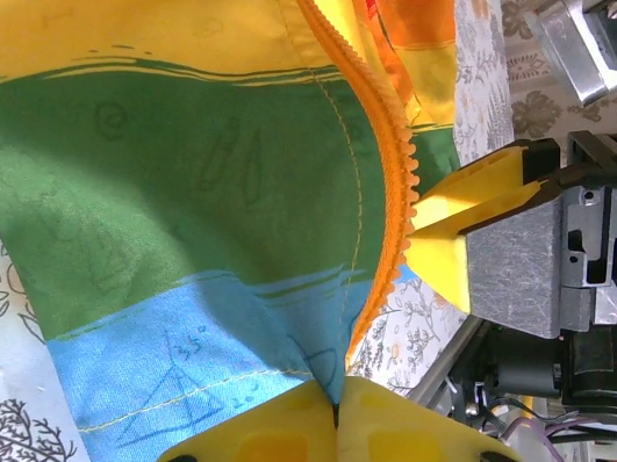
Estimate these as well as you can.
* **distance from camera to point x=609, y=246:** 15.4 centimetres
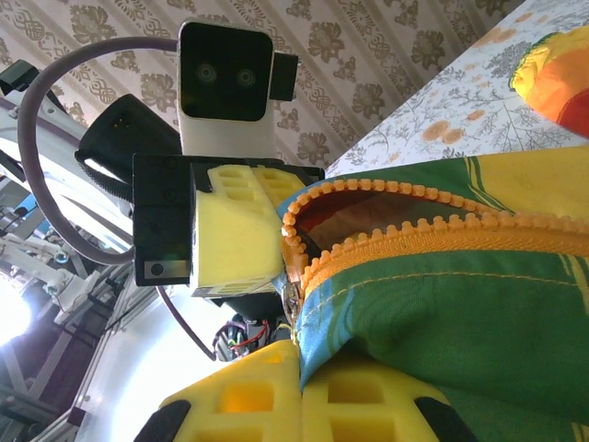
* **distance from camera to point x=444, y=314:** 7.0 centimetres
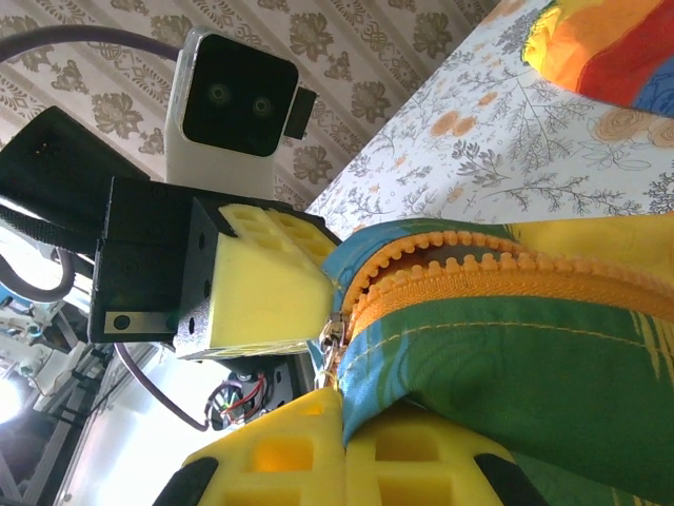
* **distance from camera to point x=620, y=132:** 28.8 centimetres
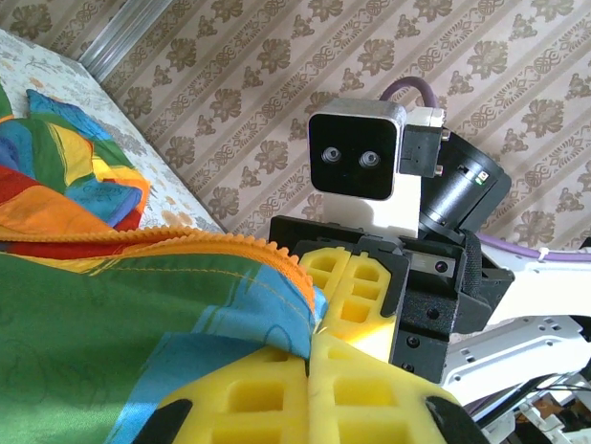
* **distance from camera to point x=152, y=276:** 9.8 centimetres
